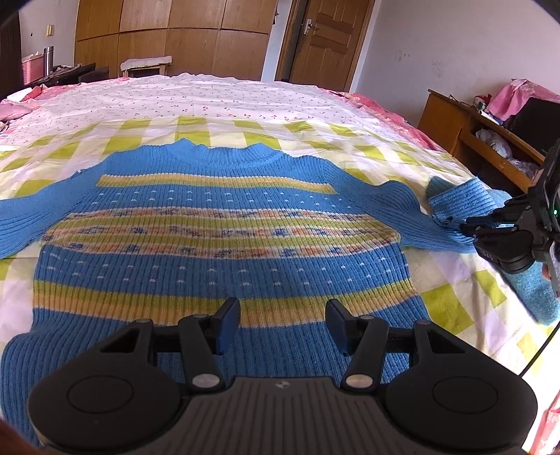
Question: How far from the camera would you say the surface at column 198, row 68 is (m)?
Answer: About 1.704 meters.

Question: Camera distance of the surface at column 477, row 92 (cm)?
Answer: About 127.9 centimeters.

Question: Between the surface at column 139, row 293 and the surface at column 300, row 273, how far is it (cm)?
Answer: About 12.6 centimeters.

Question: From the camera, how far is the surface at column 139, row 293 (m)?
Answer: About 0.162 meters.

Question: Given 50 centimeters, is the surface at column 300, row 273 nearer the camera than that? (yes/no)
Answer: Yes.

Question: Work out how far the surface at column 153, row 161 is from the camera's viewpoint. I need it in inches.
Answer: About 11.1 inches.

